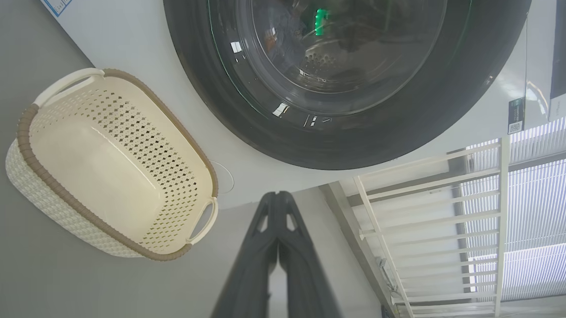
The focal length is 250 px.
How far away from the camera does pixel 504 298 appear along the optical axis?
204.8 cm

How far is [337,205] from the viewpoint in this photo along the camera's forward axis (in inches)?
66.66

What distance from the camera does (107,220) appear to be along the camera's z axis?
0.419 meters

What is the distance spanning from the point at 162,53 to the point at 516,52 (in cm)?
54.3

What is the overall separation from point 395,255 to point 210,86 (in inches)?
86.06

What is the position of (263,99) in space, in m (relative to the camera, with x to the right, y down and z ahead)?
(-0.033, -0.101, 0.411)

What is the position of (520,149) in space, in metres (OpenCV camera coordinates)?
(1.341, -0.053, 1.305)

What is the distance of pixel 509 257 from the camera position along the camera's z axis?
1.763 m

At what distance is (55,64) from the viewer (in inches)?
16.37

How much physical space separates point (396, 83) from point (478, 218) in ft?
5.924

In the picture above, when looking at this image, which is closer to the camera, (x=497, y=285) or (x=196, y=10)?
(x=196, y=10)

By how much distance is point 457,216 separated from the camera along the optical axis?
1.673 m

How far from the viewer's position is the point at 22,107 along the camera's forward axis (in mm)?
356

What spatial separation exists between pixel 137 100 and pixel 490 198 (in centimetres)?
198.8

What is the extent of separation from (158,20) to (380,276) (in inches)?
95.79

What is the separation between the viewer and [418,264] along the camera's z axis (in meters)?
2.050

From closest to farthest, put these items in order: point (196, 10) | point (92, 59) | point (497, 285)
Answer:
point (196, 10)
point (92, 59)
point (497, 285)

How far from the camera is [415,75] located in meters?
0.350

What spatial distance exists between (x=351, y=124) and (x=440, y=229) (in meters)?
1.831

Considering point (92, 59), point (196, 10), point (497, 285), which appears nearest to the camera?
point (196, 10)

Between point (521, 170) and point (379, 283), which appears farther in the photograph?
point (379, 283)

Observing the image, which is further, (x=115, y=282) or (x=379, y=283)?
(x=379, y=283)

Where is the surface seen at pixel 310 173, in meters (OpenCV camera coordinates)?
(0.059, 0.034, 0.522)
